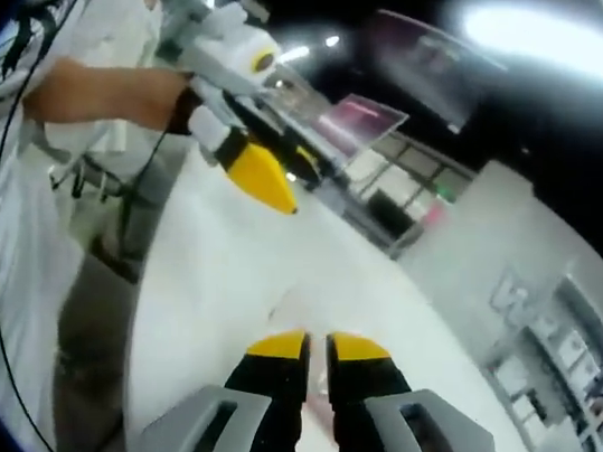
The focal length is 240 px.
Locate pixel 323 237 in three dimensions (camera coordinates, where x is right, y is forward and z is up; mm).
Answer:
(43, 452, -23)

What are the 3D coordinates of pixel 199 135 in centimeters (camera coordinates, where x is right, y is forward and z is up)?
(-7.5, 15.4, 6.6)

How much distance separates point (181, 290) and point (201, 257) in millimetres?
40

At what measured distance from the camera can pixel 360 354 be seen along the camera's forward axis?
0.280 ft

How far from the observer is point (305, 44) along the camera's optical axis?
11.062ft

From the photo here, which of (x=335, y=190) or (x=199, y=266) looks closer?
(x=199, y=266)

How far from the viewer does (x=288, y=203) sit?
0.145 metres

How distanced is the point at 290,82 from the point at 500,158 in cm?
408.5

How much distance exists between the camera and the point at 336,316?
0.817 feet

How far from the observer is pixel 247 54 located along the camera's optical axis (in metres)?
0.163

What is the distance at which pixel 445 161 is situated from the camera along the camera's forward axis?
3.401m

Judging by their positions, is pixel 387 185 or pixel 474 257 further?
pixel 387 185

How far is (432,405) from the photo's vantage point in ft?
0.149

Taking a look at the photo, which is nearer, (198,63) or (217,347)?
(217,347)

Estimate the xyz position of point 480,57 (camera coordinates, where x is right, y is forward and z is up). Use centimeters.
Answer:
(57.5, 45.3, 55.1)

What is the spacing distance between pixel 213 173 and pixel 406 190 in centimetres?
412.1

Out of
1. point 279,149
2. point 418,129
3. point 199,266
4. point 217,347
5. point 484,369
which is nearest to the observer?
point 217,347

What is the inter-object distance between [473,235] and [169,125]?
3288mm

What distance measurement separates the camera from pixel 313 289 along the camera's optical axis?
26.1cm

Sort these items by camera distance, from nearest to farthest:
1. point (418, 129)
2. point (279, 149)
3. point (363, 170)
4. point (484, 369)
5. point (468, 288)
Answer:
1. point (279, 149)
2. point (484, 369)
3. point (468, 288)
4. point (418, 129)
5. point (363, 170)

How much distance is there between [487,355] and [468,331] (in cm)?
41.4

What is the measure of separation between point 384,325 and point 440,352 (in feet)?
0.925

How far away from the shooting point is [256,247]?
0.238 m
